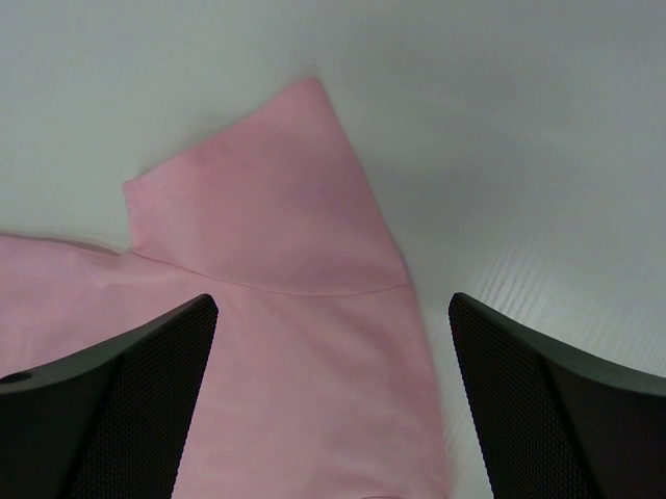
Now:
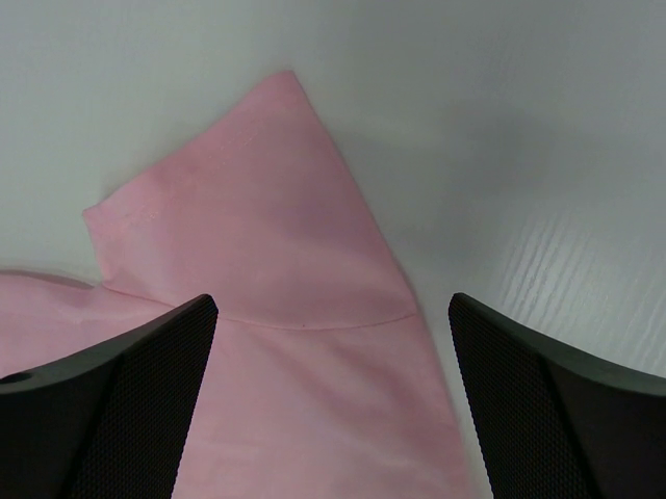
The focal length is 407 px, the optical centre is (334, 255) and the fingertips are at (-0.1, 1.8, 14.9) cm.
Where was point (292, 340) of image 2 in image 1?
[300, 304]
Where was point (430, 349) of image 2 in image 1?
[417, 314]
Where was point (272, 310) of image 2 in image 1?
[283, 278]
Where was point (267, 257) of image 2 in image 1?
[283, 232]
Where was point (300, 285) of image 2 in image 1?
[309, 257]
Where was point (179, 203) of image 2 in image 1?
[211, 180]
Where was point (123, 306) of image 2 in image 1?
[148, 270]
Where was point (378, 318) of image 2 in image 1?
[374, 287]
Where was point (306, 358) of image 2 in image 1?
[310, 320]
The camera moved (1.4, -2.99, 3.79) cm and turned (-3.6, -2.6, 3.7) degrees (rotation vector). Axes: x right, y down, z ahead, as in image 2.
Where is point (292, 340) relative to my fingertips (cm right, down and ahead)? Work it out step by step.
Match in image 1: (300, 304)
Lens distortion: small
Corrected for the turn = (300, 304) rotated by (3.6, 2.6, -3.7) degrees = (321, 280)
Disparity in y = 280 − 340 = -60 px
Pixels from centre = 280 − 255 = 25 px
Depth = (focal length × move down − pixels from centre × move ahead) / disparity = (407 × (-2.99) − 25 × 3.79) / (-60) = (-1216.93 − 94.75) / (-60) = -1311.68 / (-60) = 21.9 cm
Right of the camera = (x − centre x) × depth / focal length = (292 − 334) × 21.9 / 407 = -2.3 cm
Down from the camera = (y − centre y) × depth / focal length = (340 − 255) × 21.9 / 407 = 4.6 cm
From the fingertips = (right, down, depth) − fingertips = (-2.3, 4.6, 21.9) − (-0.1, 1.8, 14.9) = (-2.2, 2.8, 7.0) cm
Between the fingers? no
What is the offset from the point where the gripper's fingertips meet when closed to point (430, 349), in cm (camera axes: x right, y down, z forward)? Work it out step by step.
Match in image 1: (417, 314)
Lens distortion: small
Corrected for the turn = (417, 314) rotated by (3.6, 2.6, -3.7) degrees = (439, 283)
Disparity in y = 283 − 349 = -66 px
Pixels from centre = 283 − 255 = 28 px
Depth = (focal length × move down − pixels from centre × move ahead) / disparity = (407 × (-2.99) − 28 × 3.79) / (-66) = (-1216.93 − 106.12) / (-66) = -1323.05 / (-66) = 20.0 cm
Right of the camera = (x − centre x) × depth / focal length = (430 − 334) × 20.0 / 407 = 4.7 cm
Down from the camera = (y − centre y) × depth / focal length = (349 − 255) × 20.0 / 407 = 4.6 cm
From the fingertips = (right, down, depth) − fingertips = (4.7, 4.6, 20.0) − (-0.1, 1.8, 14.9) = (4.8, 2.8, 5.1) cm
Between the fingers? no
